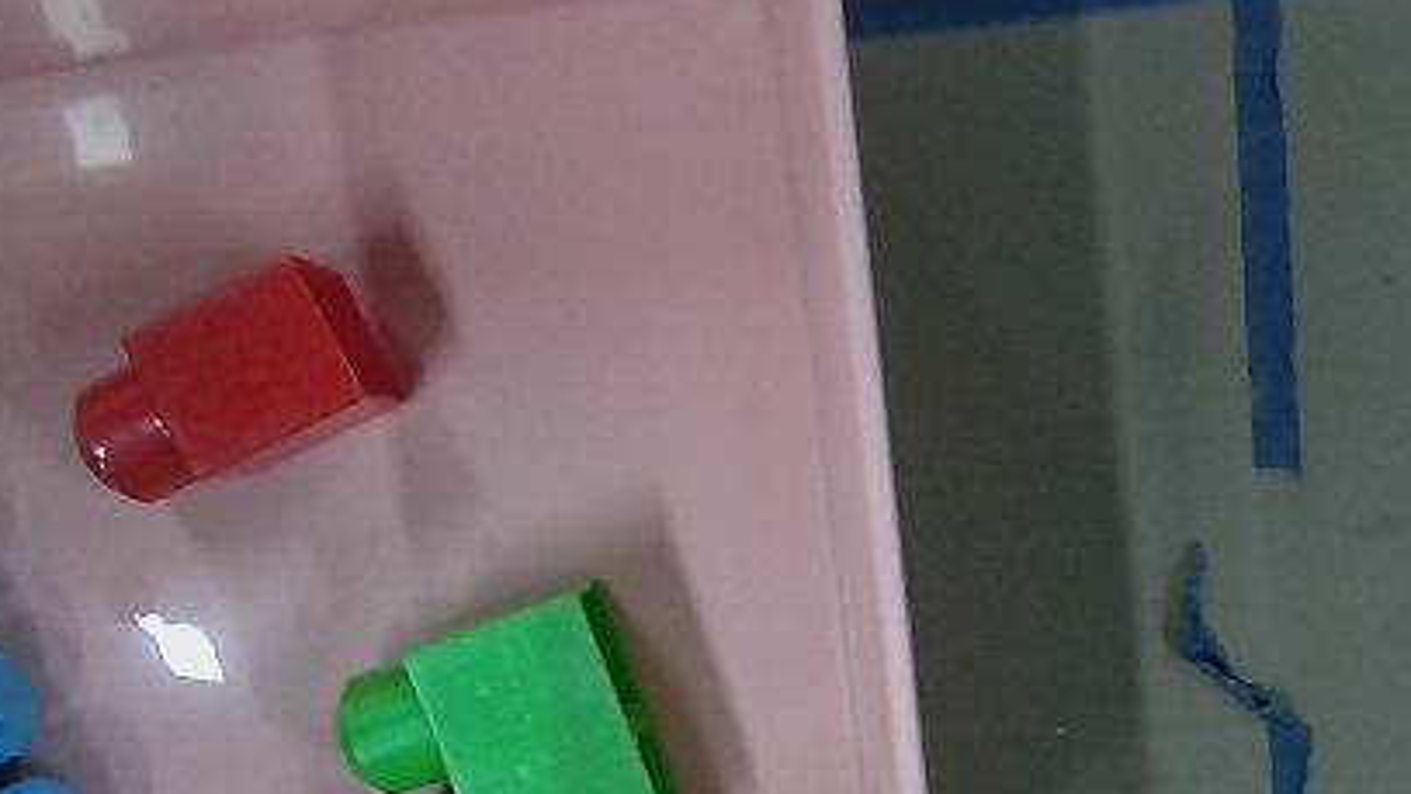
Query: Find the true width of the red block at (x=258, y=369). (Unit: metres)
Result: About 0.031m
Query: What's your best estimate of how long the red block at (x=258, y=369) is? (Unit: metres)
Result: About 0.060m
